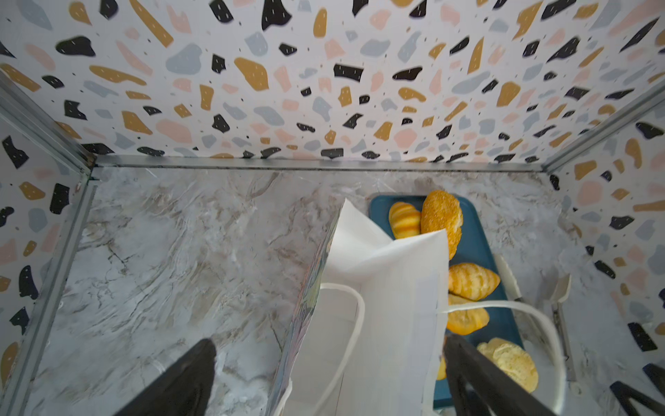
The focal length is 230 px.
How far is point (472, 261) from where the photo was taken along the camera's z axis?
513 mm

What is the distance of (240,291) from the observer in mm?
421

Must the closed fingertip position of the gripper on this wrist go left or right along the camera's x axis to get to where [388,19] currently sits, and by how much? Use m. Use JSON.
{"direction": "right", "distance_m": 0.088}

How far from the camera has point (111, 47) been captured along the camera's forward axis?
1.078 feet

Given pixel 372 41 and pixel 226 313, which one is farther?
pixel 226 313

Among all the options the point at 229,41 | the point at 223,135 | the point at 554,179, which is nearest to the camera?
the point at 229,41

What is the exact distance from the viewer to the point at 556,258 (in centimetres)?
55.9

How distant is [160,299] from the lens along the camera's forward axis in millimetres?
397

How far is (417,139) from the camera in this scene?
56.9 cm

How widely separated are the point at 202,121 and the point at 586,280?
2.999ft

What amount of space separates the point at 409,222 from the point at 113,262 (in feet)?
1.807

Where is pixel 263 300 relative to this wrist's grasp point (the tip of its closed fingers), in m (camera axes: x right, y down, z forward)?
(-0.116, 0.086, 0.327)

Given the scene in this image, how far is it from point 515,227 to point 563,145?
28.3 centimetres

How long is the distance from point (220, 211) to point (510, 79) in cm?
61.9

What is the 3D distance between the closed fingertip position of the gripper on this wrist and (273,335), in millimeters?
350

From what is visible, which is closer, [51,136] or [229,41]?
[229,41]

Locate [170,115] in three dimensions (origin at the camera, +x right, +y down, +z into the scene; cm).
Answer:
(-29.5, -18.1, 43.5)

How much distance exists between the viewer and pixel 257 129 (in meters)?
0.488

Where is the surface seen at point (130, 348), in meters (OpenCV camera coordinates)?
(-0.311, 0.188, 0.364)

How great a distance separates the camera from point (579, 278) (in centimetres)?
54.7

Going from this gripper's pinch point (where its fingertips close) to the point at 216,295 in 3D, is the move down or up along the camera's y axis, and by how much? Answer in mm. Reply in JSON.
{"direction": "down", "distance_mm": 74}

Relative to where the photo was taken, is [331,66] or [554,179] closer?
[331,66]

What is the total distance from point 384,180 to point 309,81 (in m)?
0.274

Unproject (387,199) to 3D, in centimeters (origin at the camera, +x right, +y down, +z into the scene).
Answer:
(13.8, -4.4, 54.2)

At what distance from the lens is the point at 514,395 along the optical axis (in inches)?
2.49

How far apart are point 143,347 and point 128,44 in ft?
1.381

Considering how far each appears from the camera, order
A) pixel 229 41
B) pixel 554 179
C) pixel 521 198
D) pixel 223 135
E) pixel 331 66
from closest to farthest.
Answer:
pixel 229 41 → pixel 331 66 → pixel 223 135 → pixel 521 198 → pixel 554 179
